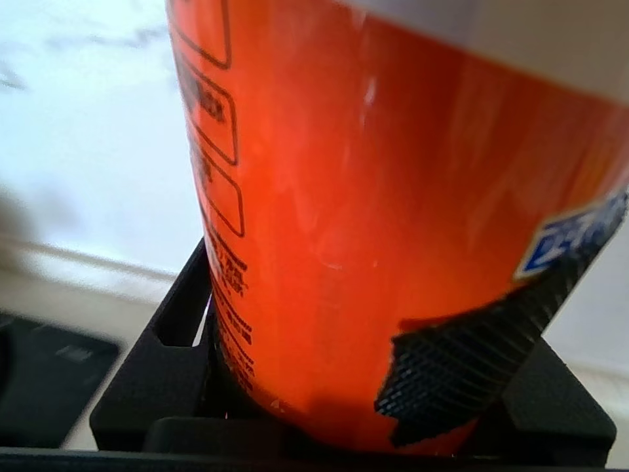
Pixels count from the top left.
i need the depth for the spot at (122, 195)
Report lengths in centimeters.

Around 35.3 centimeters.

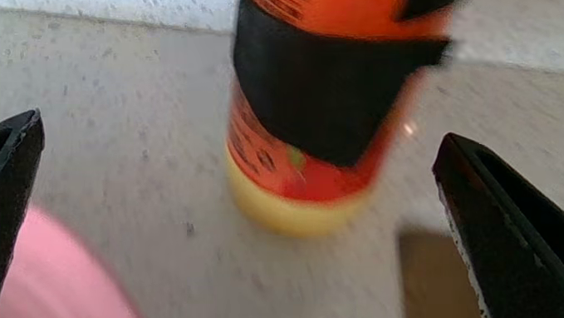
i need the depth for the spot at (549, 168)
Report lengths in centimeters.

Around 23.3 centimeters.

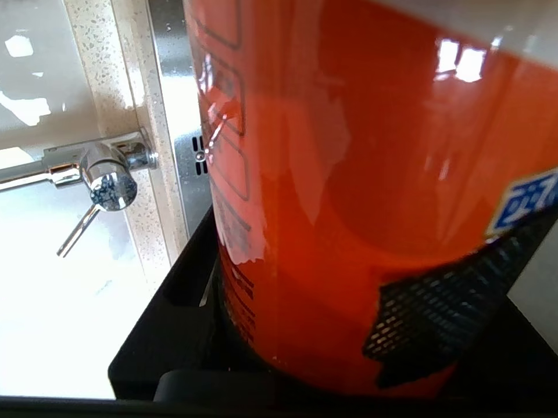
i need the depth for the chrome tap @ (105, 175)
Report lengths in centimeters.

Around 39.5 centimeters.

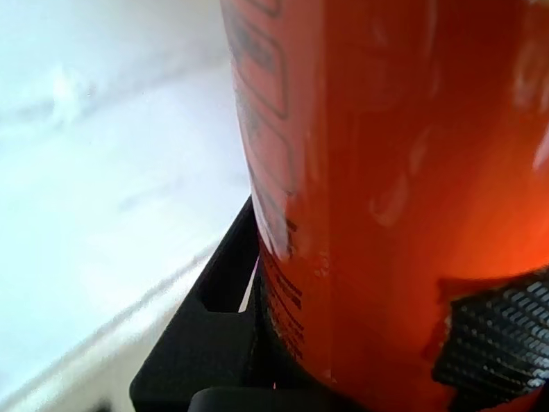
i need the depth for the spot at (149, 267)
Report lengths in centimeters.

Around 56.5 centimeters.

